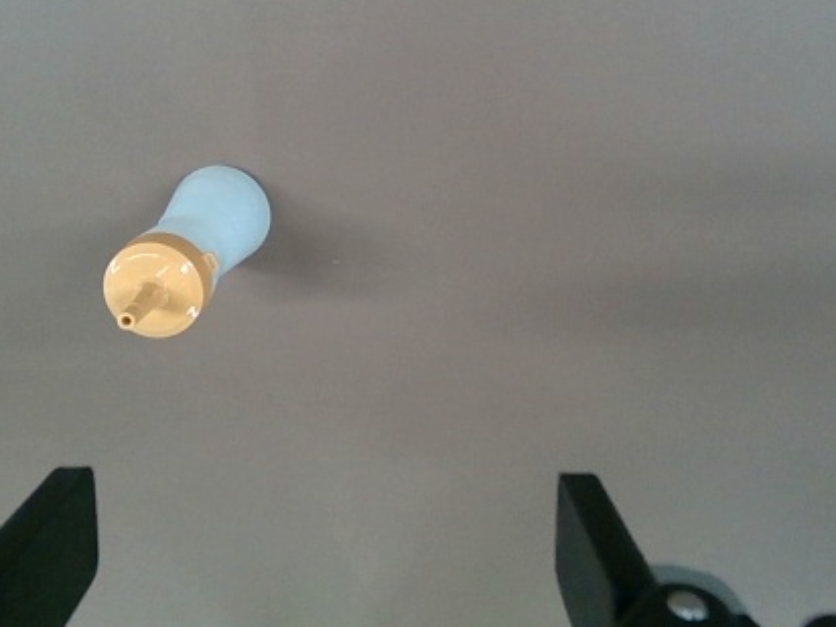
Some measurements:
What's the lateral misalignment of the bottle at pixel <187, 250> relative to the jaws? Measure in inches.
3.5 left
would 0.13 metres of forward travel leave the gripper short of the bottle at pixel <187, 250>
Yes
